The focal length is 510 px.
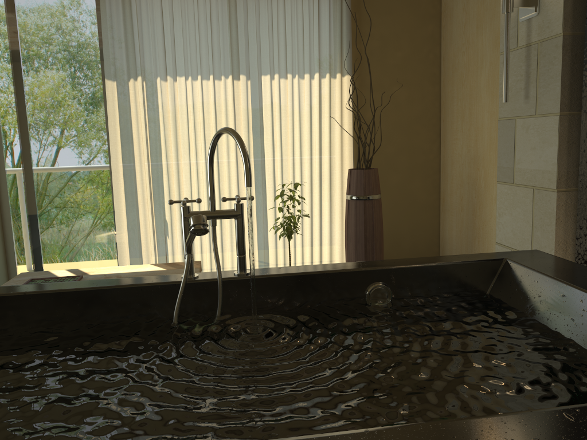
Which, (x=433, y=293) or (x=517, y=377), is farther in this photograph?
(x=433, y=293)

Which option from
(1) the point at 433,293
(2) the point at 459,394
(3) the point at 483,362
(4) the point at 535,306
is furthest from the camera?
(1) the point at 433,293

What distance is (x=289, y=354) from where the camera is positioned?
1.27m

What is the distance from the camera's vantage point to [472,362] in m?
1.18

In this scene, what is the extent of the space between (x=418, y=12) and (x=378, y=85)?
61cm

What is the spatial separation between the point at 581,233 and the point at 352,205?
4.52 feet

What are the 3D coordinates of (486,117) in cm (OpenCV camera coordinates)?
(123, -60, 322)

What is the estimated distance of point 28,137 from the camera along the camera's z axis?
366cm

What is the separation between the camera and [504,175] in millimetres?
2465

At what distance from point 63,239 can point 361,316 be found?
9.78 feet

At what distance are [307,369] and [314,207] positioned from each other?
8.72 ft

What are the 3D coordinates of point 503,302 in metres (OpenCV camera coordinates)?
(0.66, 0.28, 1.60)

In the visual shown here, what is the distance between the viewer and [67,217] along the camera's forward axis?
149 inches

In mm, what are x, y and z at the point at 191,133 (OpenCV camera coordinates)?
(-724, -559, 3616)

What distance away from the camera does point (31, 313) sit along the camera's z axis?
150cm

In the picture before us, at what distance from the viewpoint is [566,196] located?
209cm

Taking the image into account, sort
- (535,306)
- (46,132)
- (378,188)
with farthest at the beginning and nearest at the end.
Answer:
(46,132) → (378,188) → (535,306)

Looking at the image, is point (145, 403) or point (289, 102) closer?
point (145, 403)

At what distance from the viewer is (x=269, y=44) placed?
3.60 metres

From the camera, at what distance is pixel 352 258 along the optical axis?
3157 mm

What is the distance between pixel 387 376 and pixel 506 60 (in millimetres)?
1647

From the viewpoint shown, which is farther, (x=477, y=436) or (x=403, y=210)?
(x=403, y=210)

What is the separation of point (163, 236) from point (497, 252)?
2528 mm
